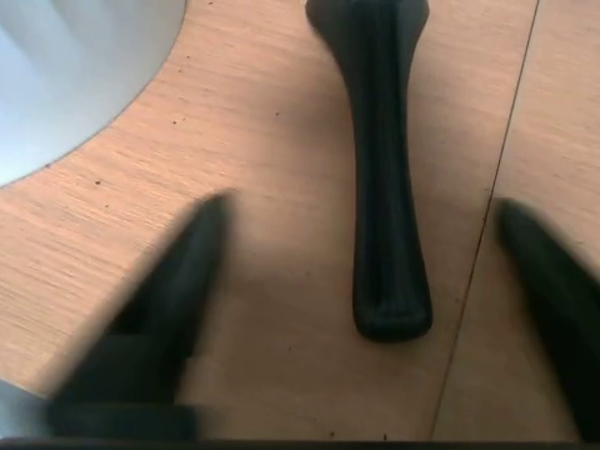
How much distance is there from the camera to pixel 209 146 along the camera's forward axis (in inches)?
5.86

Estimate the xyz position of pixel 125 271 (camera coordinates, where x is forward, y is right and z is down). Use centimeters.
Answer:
(14.0, -5.7, 1.6)

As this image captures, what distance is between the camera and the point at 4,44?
11.4 cm

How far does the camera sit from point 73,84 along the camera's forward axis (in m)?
0.136

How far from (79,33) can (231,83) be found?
50 millimetres

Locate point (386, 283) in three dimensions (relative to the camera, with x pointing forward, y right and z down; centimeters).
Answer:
(11.4, 2.5, 1.7)

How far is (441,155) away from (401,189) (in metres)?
0.026

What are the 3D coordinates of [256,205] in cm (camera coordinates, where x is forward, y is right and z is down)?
(13.9, -1.4, -0.7)

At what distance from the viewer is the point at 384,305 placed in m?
0.113

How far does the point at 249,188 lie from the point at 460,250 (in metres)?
0.073

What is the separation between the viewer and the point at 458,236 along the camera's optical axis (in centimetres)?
12.8

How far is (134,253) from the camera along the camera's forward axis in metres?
0.141

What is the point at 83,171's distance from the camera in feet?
0.502

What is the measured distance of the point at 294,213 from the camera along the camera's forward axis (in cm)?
13.5

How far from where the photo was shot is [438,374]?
11.7 cm

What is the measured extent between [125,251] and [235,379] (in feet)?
0.188

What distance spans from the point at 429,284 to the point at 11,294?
136mm

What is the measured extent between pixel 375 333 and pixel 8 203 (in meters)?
0.136
